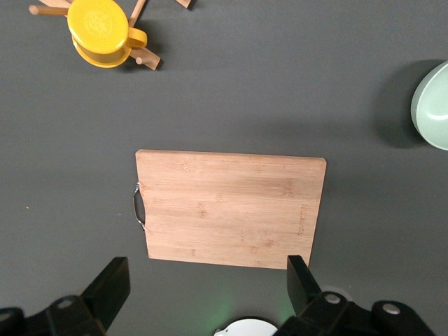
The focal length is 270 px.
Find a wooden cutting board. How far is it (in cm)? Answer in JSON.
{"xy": [222, 209], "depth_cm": 50.4}
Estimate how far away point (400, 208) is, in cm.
48.7
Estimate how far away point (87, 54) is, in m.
0.363
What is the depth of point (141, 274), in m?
0.603
